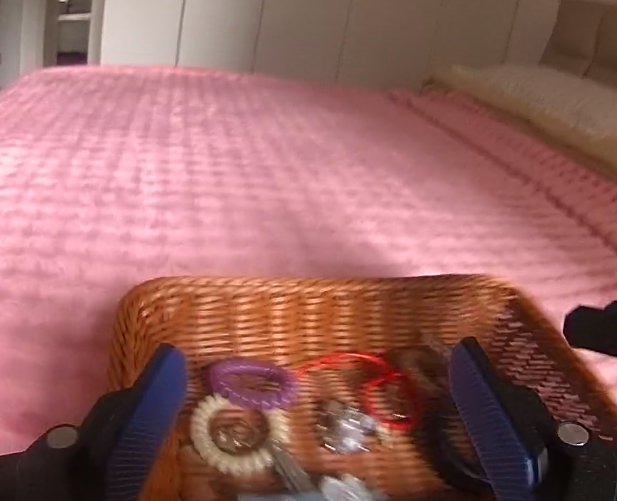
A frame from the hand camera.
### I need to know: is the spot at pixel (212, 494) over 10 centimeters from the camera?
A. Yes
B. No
A. Yes

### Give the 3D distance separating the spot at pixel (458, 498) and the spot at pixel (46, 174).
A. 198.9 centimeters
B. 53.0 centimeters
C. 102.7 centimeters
B. 53.0 centimeters

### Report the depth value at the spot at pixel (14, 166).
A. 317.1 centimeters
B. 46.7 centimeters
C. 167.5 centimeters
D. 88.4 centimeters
B. 46.7 centimeters

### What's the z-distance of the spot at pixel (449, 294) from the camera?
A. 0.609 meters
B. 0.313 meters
B. 0.313 meters

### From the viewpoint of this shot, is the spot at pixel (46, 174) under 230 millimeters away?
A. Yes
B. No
B. No

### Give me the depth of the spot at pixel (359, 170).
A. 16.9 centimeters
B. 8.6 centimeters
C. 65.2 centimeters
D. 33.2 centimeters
C. 65.2 centimeters

